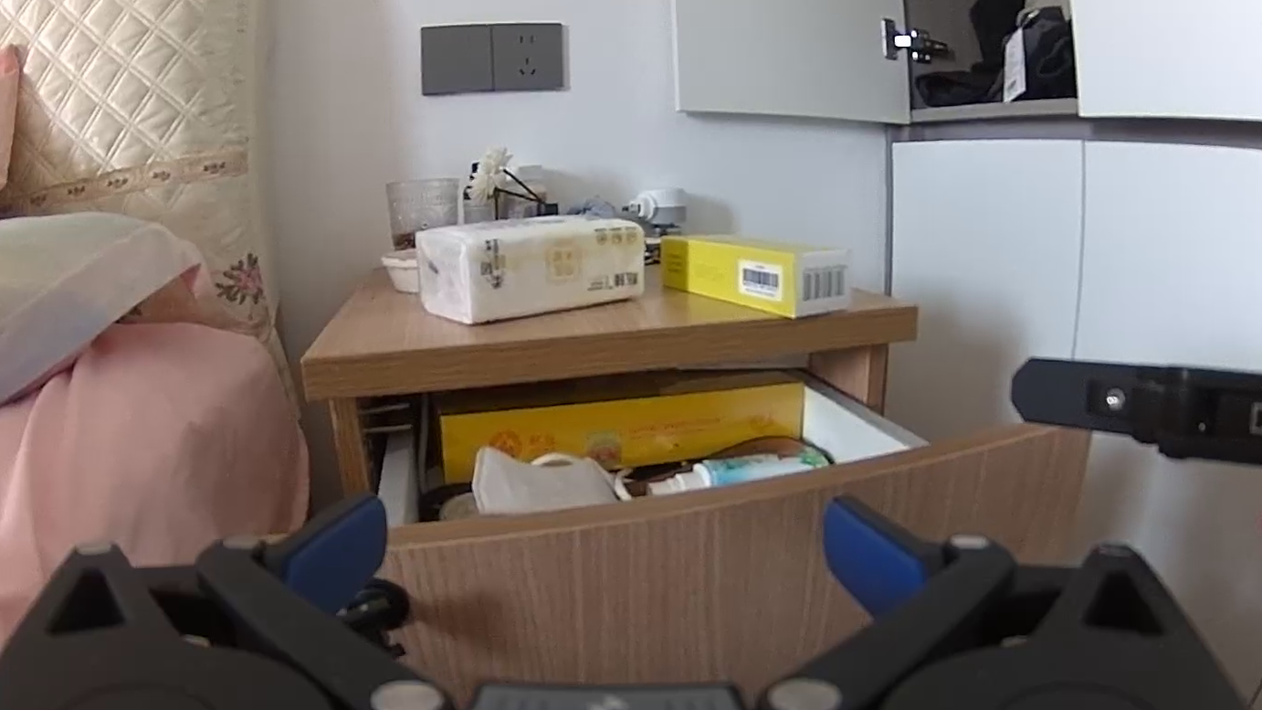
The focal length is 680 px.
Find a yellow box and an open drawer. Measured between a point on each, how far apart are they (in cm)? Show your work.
Yellow box: pixel (618, 430), depth ≈ 45.8 cm
Open drawer: pixel (737, 549), depth ≈ 24.4 cm
Offset across the image ≈ 4.7 cm
Depth offset = 45.8 − 24.4 = 21.4 cm
Distance = √(offset across the image² + depth offset²) = √(4.7² + 21.4²) = 21.9 cm
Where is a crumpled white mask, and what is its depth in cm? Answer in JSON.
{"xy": [541, 481], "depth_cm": 39.4}
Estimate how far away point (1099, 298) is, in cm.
55.9
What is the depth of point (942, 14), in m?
0.838
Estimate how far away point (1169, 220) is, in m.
0.459
